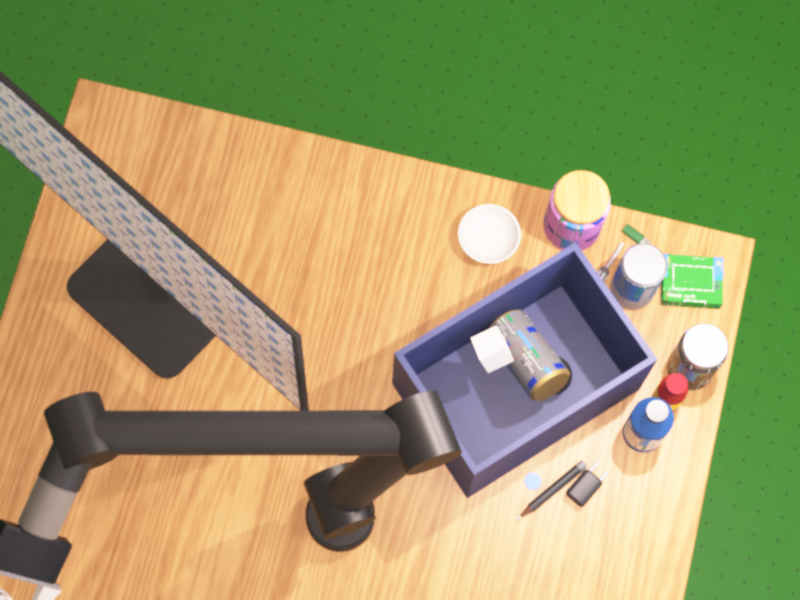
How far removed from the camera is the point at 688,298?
269.5 cm

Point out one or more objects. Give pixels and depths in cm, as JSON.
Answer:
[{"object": "jar", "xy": [698, 355], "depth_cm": 256.5}]

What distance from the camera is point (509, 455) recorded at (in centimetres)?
249.7

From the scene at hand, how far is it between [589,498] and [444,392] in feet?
0.846

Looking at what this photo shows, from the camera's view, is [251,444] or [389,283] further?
[389,283]

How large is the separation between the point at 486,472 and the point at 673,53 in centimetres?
136.6

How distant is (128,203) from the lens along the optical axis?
2264 millimetres

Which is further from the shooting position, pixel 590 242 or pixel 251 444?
pixel 590 242

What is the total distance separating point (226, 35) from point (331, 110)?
258 mm

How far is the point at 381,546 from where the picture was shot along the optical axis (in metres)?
2.606

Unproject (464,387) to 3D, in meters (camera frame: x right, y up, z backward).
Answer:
(0.094, -0.127, -2.673)

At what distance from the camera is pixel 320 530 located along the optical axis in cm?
257.5

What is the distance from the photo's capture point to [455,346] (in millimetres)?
2660

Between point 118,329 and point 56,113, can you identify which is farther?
point 56,113

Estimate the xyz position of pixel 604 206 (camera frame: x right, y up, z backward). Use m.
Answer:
(0.291, 0.133, -2.623)

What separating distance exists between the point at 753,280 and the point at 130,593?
144.0 cm

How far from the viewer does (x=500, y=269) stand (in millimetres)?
2730

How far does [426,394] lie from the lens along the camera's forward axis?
7.408ft
